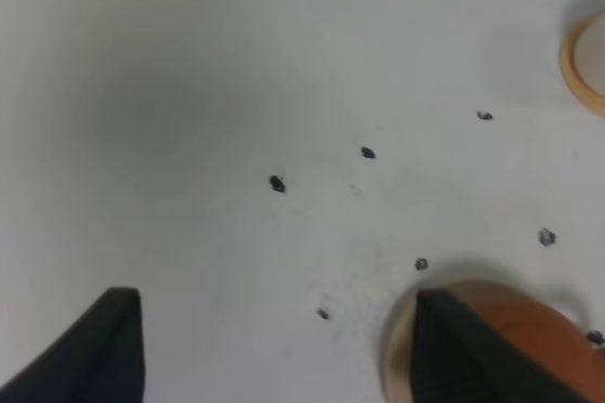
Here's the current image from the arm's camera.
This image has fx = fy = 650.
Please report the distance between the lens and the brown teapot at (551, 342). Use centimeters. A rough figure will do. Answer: 32 centimeters
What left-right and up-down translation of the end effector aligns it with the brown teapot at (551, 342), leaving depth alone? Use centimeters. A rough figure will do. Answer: right: 14 centimeters / down: 14 centimeters
